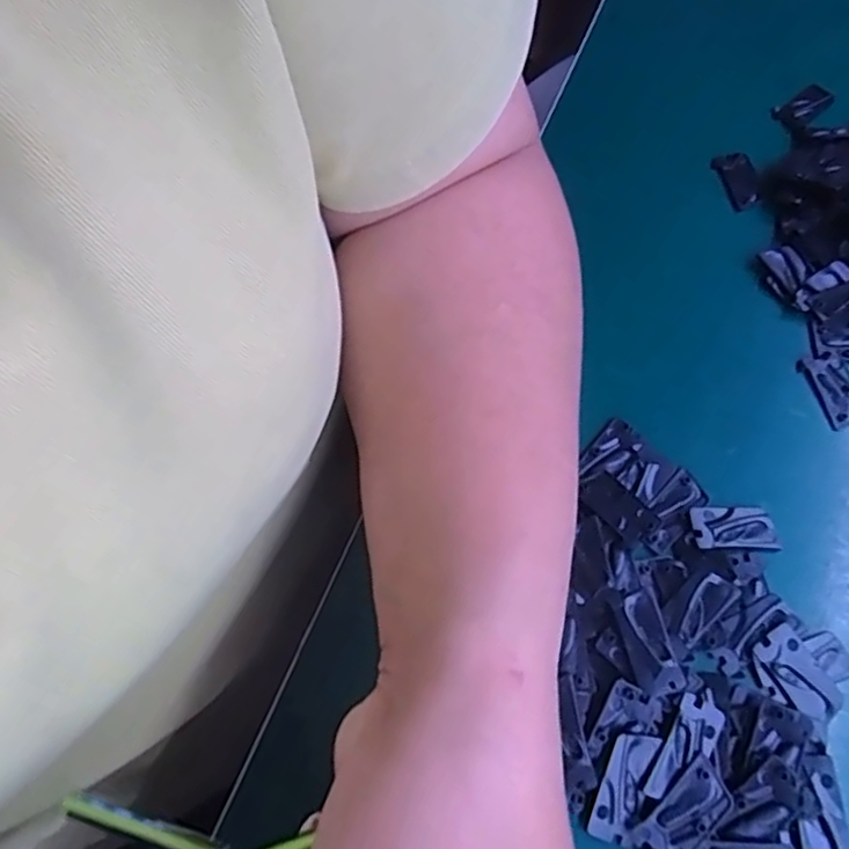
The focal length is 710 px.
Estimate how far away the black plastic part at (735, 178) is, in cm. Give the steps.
Endpoints: (721, 155), (748, 208)
Physical span: about 3.0 cm
Apparent span = sqrt((748 - 721)^2 + (208 - 155)^2) = 59 px
Depth = focal length * physical span / apparent span = 710 * 3.0 / 59 = 36.1 cm
